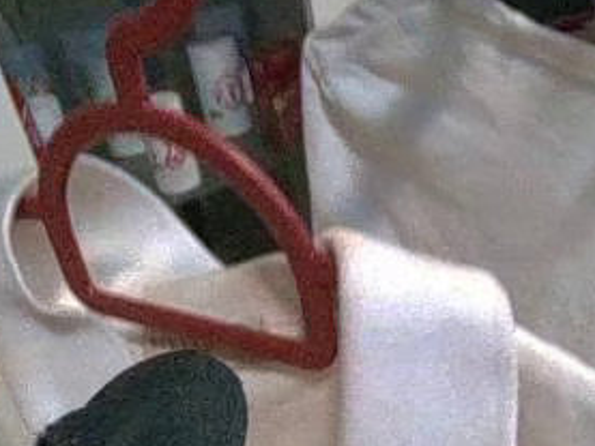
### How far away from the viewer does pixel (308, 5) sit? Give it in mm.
734 millimetres.

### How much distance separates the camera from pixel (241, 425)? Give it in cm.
10.4 centimetres.

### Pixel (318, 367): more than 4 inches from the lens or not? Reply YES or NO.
YES.

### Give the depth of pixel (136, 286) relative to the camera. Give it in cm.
23.2 centimetres.

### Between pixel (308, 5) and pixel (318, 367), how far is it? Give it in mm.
581 millimetres.

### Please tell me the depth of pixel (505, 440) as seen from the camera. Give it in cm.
16.5 centimetres.

